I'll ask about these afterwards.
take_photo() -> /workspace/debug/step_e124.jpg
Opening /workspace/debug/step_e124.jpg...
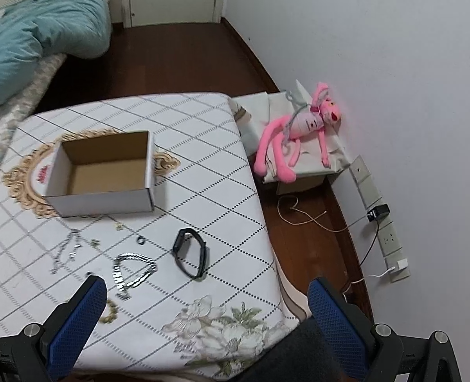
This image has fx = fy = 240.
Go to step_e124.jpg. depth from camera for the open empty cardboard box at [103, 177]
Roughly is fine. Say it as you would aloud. Three hundred ninety-six millimetres
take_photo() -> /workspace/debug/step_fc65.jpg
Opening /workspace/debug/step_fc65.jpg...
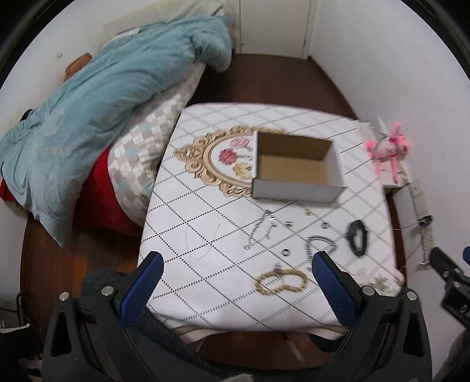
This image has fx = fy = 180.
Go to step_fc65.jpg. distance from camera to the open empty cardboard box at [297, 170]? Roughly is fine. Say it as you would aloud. Three hundred eighty-seven millimetres
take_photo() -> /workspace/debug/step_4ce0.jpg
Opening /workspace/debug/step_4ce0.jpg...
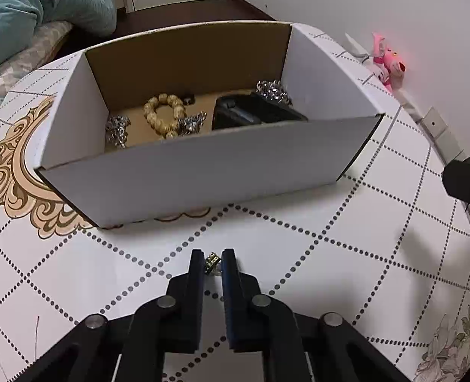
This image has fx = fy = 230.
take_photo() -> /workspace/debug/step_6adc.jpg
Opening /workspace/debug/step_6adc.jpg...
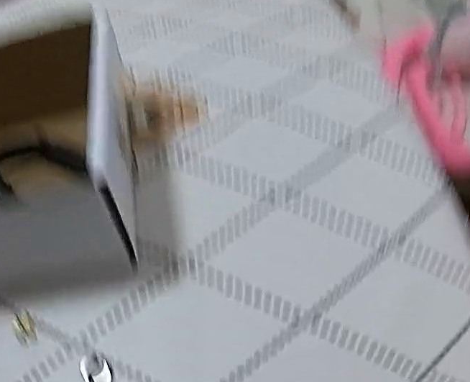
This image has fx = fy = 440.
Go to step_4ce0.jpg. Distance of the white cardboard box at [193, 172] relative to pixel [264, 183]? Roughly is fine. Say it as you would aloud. Forty-eight millimetres
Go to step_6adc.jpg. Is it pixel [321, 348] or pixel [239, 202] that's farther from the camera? Pixel [239, 202]
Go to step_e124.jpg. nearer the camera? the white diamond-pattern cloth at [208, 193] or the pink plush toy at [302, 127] The white diamond-pattern cloth
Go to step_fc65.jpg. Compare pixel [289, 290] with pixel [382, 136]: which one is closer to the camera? Pixel [289, 290]
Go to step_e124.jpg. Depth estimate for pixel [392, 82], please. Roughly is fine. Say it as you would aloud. Five hundred fifty-eight millimetres
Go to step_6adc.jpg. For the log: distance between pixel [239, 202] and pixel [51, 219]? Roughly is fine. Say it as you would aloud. One hundred millimetres
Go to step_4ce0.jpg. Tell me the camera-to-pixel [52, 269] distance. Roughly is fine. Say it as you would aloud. One hundred seventeen millimetres
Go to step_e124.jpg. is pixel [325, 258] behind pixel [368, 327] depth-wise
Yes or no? Yes
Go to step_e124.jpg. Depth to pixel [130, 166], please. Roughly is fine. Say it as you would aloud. Four hundred twenty-one millimetres
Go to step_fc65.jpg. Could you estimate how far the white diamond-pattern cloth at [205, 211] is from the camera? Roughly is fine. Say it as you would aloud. Three hundred fifty-one millimetres
